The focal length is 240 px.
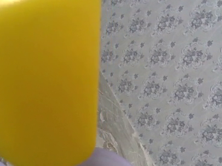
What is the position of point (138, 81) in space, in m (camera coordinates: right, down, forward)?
(0.075, -0.004, 0.684)

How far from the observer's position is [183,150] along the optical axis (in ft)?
1.960

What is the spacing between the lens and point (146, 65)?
671 mm

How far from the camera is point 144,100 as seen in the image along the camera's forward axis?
0.669m

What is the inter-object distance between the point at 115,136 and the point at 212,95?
0.791ft

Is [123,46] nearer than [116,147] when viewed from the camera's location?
No

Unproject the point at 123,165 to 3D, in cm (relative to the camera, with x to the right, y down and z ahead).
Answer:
(0.4, 2.7, 7.6)

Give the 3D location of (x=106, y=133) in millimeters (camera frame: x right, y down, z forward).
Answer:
(-12, 123, 567)

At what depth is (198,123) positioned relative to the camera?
0.581 metres

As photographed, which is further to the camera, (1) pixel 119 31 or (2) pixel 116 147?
(1) pixel 119 31

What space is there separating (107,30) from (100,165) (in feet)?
2.334

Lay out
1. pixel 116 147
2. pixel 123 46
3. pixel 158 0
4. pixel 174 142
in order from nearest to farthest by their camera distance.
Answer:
1. pixel 116 147
2. pixel 174 142
3. pixel 158 0
4. pixel 123 46

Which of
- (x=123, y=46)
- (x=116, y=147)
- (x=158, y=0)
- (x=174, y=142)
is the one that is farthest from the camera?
(x=123, y=46)

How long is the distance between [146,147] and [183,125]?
12.2 cm

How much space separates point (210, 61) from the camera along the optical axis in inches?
22.60

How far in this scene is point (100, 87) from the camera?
2.228 ft

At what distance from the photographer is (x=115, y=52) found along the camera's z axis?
73.5cm

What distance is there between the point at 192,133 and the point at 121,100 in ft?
0.721

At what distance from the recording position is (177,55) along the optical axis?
620 millimetres

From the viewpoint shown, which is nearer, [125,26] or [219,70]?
[219,70]

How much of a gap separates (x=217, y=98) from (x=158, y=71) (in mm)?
158

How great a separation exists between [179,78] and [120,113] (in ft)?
0.591

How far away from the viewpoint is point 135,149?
0.603m
